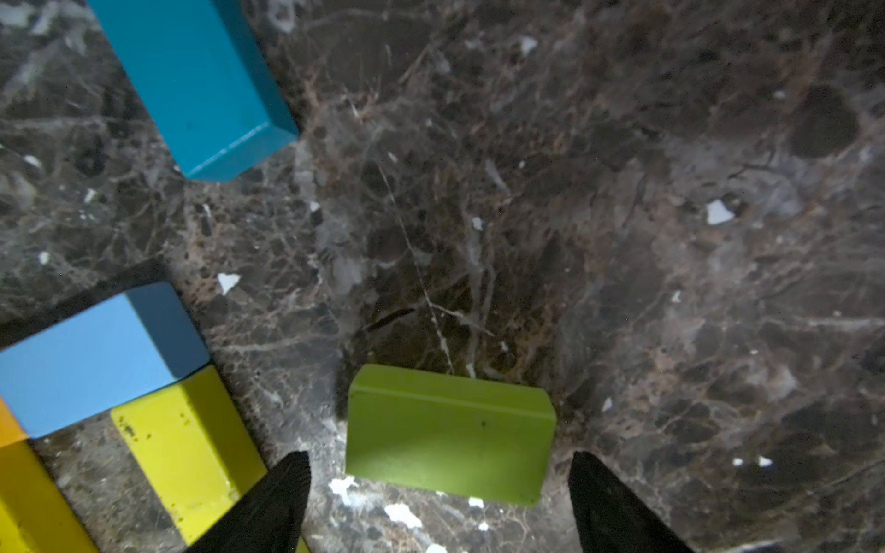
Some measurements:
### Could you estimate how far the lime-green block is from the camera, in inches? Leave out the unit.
3.5

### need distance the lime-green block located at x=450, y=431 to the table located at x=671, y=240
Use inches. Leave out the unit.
3.2

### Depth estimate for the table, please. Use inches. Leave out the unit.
3.5

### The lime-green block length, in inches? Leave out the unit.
2.3

